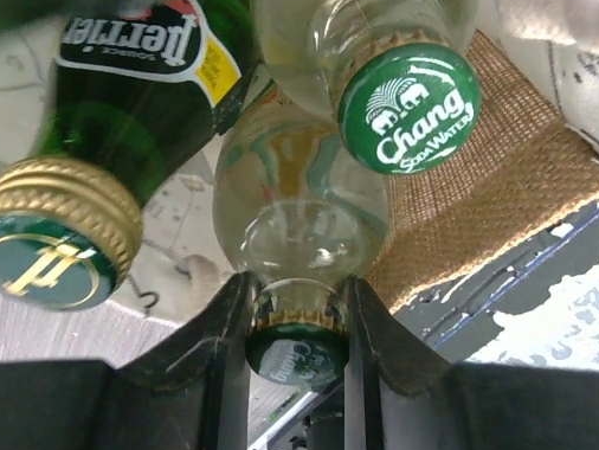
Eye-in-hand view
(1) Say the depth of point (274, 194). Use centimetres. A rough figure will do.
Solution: 14 cm
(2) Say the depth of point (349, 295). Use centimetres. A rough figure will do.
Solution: 12 cm
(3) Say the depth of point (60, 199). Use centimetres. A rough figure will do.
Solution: 8 cm
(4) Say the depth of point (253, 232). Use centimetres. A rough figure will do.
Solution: 14 cm
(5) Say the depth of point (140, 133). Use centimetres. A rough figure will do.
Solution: 11 cm
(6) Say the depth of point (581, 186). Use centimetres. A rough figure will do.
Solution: 12 cm
